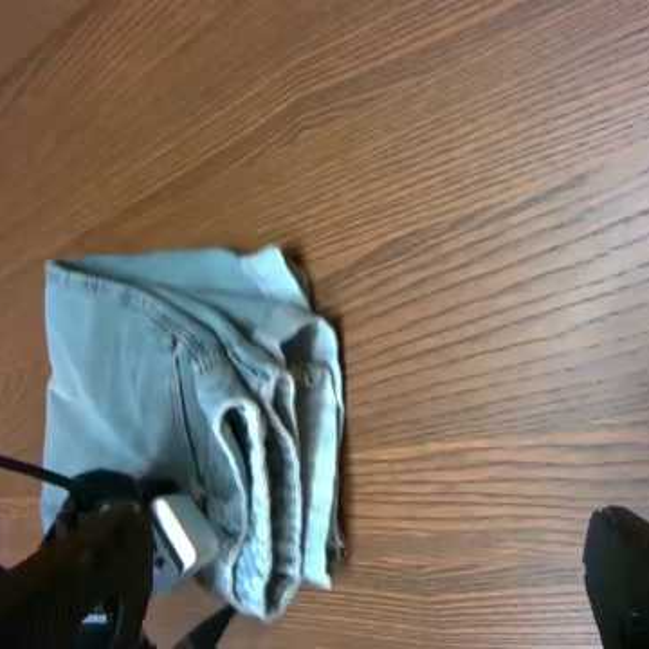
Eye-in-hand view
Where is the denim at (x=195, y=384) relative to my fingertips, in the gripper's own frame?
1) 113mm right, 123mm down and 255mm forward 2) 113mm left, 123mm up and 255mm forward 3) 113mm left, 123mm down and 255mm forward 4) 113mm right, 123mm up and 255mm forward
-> 3
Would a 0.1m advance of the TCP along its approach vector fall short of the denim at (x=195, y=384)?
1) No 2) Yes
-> 2
